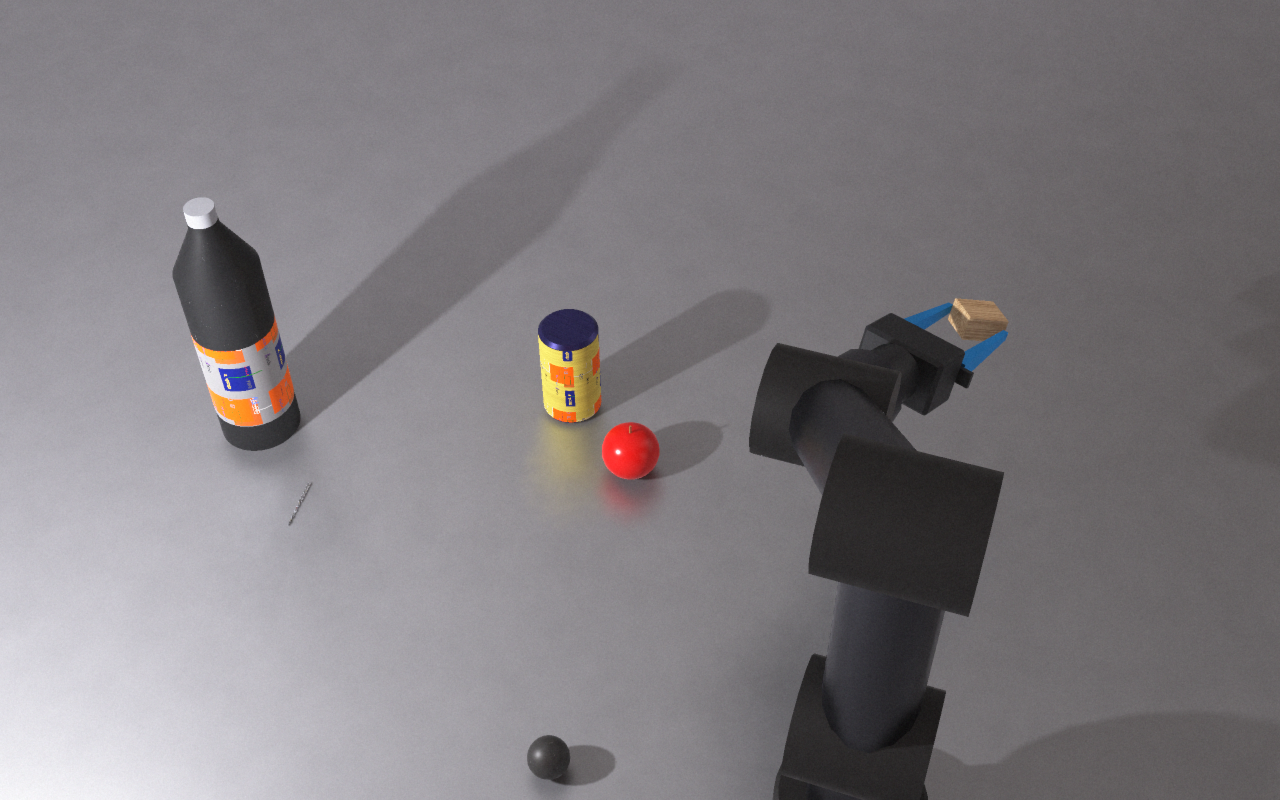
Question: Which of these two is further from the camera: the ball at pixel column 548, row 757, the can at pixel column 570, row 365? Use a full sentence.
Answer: Out of the ball at pixel column 548, row 757 and the can at pixel column 570, row 365, the one further from the camera is the can.

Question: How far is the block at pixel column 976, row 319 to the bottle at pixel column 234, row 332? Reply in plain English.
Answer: Straight-line distance, the block at pixel column 976, row 319 to the bottle at pixel column 234, row 332: 2.5 feet.

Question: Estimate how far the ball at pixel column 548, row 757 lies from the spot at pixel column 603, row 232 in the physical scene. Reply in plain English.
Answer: Straight-line distance, the spot at pixel column 603, row 232 to the ball at pixel column 548, row 757: 2.6 feet.

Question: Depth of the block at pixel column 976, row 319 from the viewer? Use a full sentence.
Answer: The block at pixel column 976, row 319 sits 4.9 feet from the camera.

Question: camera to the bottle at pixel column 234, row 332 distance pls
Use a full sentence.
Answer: The estimated depth of the bottle at pixel column 234, row 332 from the camera is 4.9 feet.

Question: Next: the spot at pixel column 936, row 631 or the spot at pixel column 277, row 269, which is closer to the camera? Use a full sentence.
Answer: When the spot at pixel column 936, row 631 and the spot at pixel column 277, row 269 are compared by distance to the camera, the closer is the spot at pixel column 936, row 631.

